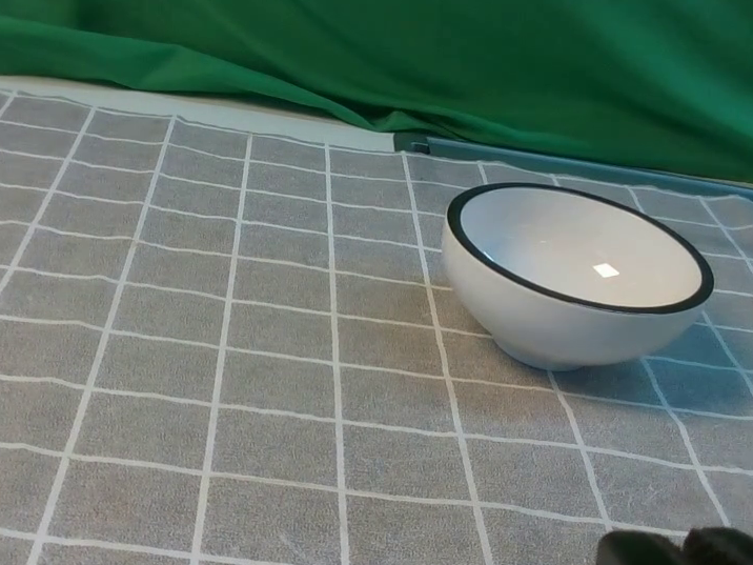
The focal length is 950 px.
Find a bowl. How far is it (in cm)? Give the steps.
Pixel: (577, 308)
Edges: (444, 259), (700, 305)
Apparent size = √((700 − 444)² + (305 − 259)²) = 260 px
True size ≈ 10.4 cm
Depth = focal length × true size ÷ apparent size = 950 × 10.4 ÷ 260 = 38.0 cm
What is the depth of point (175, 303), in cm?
41.3
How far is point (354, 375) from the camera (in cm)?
39.3
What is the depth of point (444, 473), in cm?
35.1
